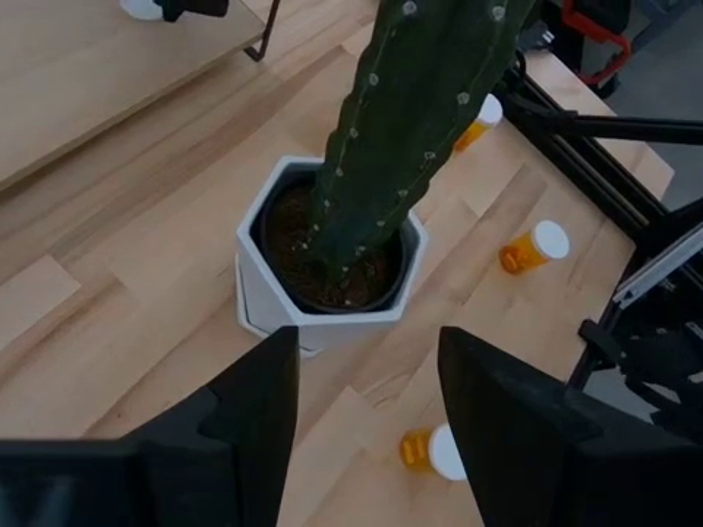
> Give me the difference in range between the spot at column 675, row 62 and the spot at column 109, row 119, the first being farther. Report lengths in m.
2.295 meters
> Give me the difference in range between the spot at column 555, row 68 and the spot at column 444, row 261, the first being farther. Report lengths in m.
0.204 meters
> Give me the difference in range between the spot at column 517, row 267 and the spot at column 49, row 35, the first being farther. Report lengths in m.
0.150 meters
> Give me the depth of the spot at column 459, row 172. Report lengths in m.
0.604 meters
> Distance from the spot at column 555, row 68 to the spot at column 444, row 261? Report lengths in m.
0.422 meters
